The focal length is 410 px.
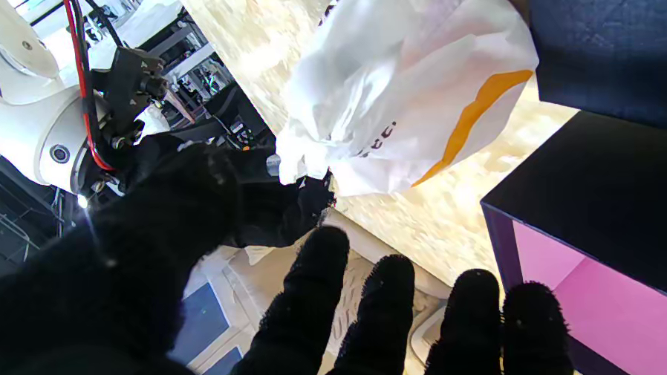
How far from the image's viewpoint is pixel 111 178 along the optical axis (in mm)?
288

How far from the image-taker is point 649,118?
16.0cm

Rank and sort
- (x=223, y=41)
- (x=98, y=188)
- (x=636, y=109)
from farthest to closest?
(x=223, y=41), (x=98, y=188), (x=636, y=109)

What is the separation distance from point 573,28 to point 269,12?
356 millimetres

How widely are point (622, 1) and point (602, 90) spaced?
0.120 feet

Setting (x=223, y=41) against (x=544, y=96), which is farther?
(x=223, y=41)

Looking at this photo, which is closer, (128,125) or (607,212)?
(607,212)

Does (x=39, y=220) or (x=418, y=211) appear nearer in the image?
(x=418, y=211)

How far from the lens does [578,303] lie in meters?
0.265

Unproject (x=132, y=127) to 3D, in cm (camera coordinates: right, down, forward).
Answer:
(-15.2, -4.5, 30.4)

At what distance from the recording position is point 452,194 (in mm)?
390

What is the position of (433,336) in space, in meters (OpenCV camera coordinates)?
(0.140, 0.211, 0.563)

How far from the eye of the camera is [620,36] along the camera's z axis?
0.150 m

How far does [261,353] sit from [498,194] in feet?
0.458

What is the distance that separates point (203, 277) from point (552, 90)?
905mm

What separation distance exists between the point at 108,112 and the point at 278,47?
0.266 meters

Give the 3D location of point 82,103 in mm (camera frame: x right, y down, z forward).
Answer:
(-166, -55, 267)

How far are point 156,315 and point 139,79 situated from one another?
262mm

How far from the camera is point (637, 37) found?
14.6cm

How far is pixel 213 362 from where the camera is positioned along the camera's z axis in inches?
28.51

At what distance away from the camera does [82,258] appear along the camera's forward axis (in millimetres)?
59

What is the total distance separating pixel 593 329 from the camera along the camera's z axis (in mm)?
250

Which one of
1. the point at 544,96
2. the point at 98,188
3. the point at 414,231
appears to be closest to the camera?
the point at 544,96
